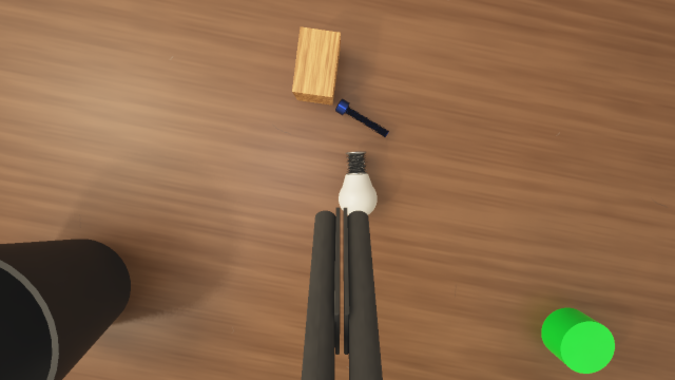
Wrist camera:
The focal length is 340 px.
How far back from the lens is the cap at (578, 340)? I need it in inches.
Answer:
8.5 inches or so.
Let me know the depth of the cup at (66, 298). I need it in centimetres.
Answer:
The depth is 16.8 centimetres.
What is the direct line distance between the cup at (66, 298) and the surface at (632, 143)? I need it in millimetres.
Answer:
Approximately 344 millimetres.
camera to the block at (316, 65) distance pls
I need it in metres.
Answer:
The camera is 0.196 metres from the block at (316, 65).
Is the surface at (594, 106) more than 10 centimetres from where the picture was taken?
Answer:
Yes.
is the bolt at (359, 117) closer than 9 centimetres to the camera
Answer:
No.
